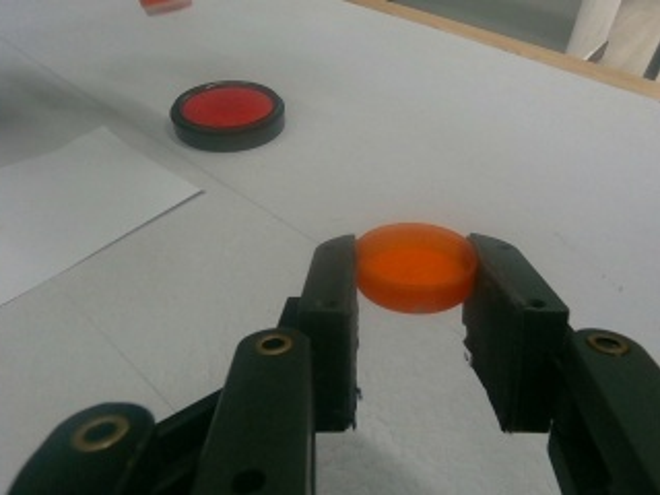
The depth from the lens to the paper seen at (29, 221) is 22.7 cm.
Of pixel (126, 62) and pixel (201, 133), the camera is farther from pixel (126, 62).
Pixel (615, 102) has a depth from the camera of 32.1 cm.
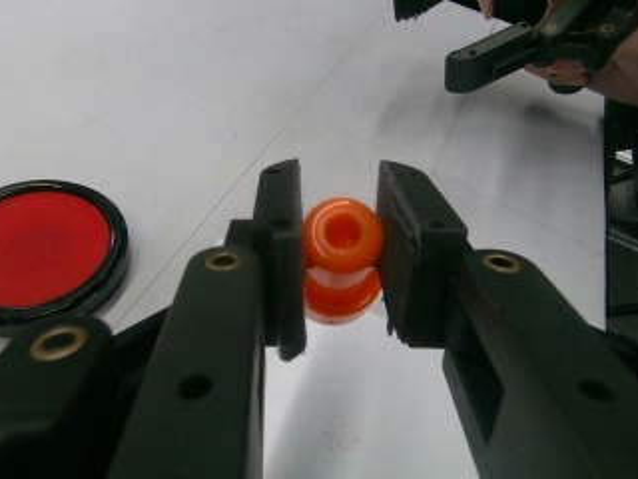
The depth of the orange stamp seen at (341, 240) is 10.7 cm.
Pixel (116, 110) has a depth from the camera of 23.7 cm.
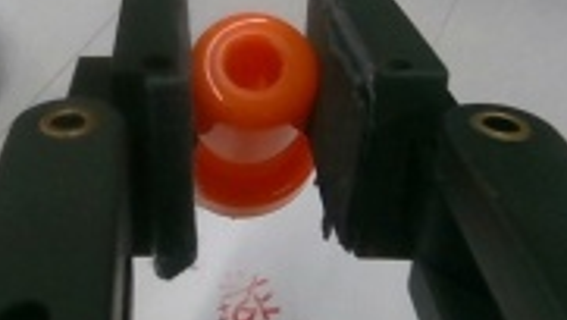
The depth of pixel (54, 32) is 19.7 cm.
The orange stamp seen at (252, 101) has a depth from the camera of 9.0 cm.
